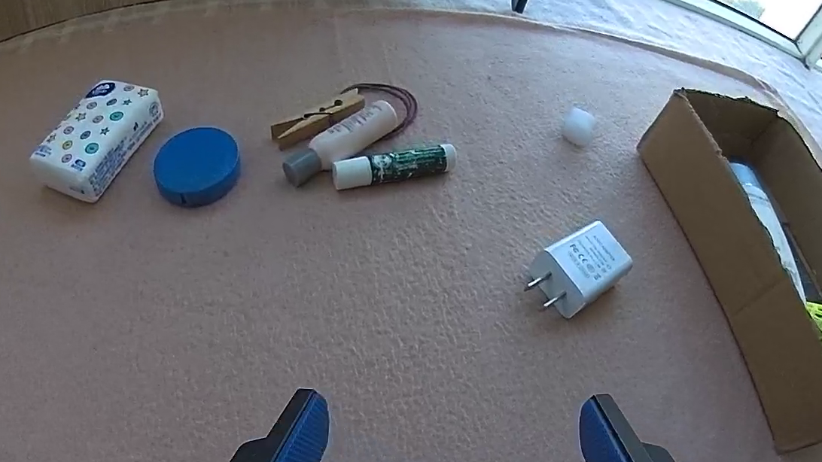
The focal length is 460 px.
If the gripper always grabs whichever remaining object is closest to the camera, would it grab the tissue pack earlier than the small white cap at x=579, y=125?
yes
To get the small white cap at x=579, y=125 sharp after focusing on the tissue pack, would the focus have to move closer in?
no
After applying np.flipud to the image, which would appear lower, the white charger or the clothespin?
the clothespin
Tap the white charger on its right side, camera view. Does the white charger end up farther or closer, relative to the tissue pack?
closer
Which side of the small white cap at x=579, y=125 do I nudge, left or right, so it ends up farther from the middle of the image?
left
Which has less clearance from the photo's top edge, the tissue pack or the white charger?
the tissue pack
